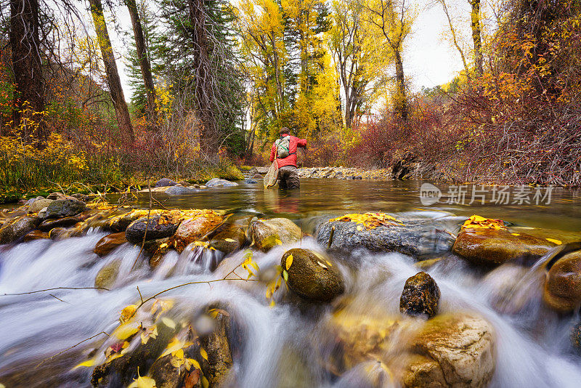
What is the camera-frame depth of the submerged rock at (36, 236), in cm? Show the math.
Edges: (23, 237), (48, 233)
Actual size parallel to the image plane ≈ 36.7 cm
Size in the image = √((48 - 23)² + (237 - 233)²) = 25 px
Focal length ≈ 260 px
Distance from the camera = focal length × actual size / size in the image = 260 × 36.7 / 25 = 381.7 cm
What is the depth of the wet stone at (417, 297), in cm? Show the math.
Edges: (421, 271), (421, 315)
Actual size parallel to the image plane ≈ 31.9 cm
Size in the image = 315 - 271 = 44 px
Distance from the camera = focal length × actual size / size in the image = 260 × 31.9 / 44 = 188.5 cm
